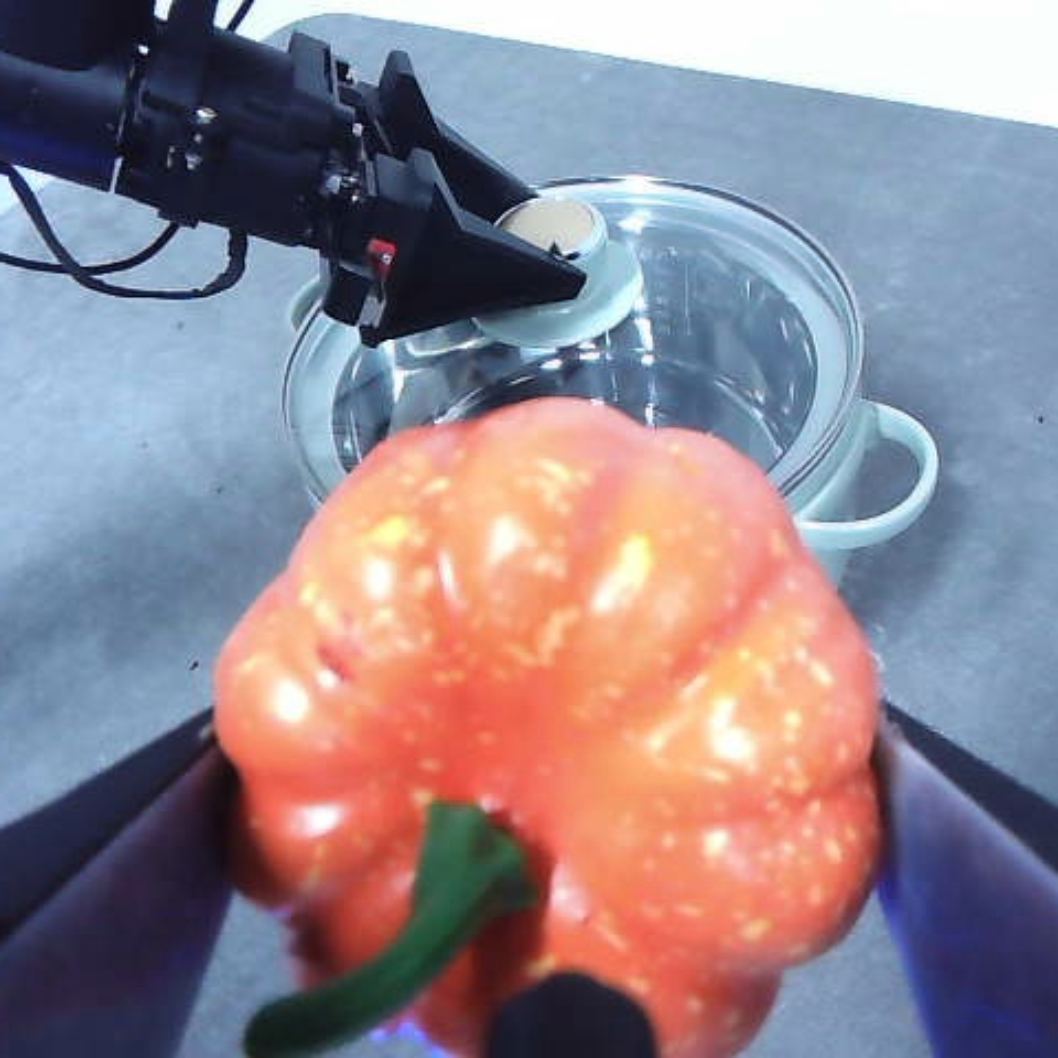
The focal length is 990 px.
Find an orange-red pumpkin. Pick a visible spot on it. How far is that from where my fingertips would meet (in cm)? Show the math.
Where the fingertips would meet: at (554, 717), depth ≈ 13.4 cm
Orange-red pumpkin: at (549, 730), depth ≈ 9.3 cm
Forward = object depth − fingertip depth = 9.3 − 13.4 = -4.1 cm
Right of the fingertips ≈ 0.0 cm
Down from the fingertips ≈ -0.7 cm
Total distance = √(forward² + right² + down²) = √((-4.1)² + 0.0² + (-0.7)²) = 4.2 cm
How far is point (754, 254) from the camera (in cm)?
45.0
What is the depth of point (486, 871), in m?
0.088
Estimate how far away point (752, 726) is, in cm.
9.0
